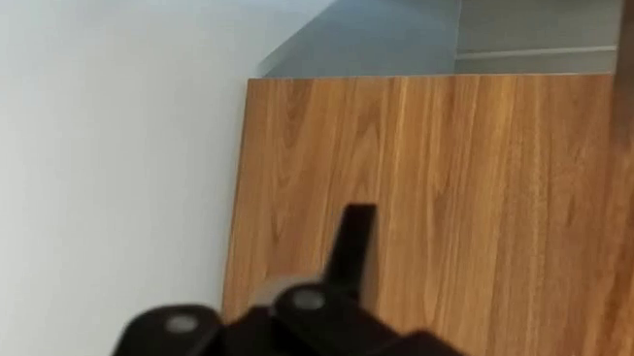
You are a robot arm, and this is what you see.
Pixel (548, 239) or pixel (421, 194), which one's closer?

Pixel (548, 239).

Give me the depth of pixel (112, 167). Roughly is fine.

797 millimeters.

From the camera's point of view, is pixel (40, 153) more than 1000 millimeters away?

No.

